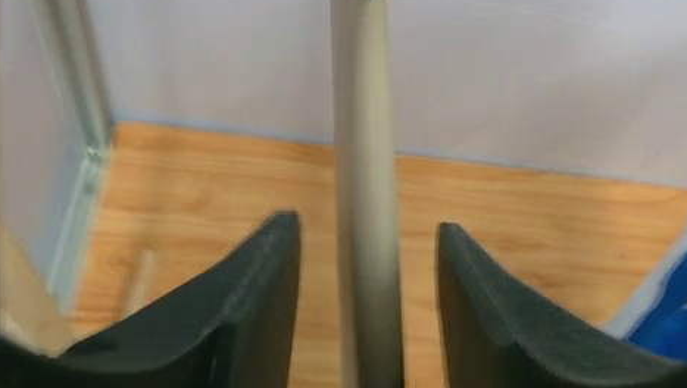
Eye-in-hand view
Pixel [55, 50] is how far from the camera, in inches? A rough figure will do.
About 21 inches from the camera.

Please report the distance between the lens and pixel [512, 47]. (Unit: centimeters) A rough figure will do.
Its depth is about 54 centimeters.

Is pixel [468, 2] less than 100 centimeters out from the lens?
yes

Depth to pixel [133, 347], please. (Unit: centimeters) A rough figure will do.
Roughly 8 centimeters from the viewpoint.

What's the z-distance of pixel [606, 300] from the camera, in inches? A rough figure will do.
The depth is 26 inches.

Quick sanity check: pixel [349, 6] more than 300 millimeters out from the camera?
no

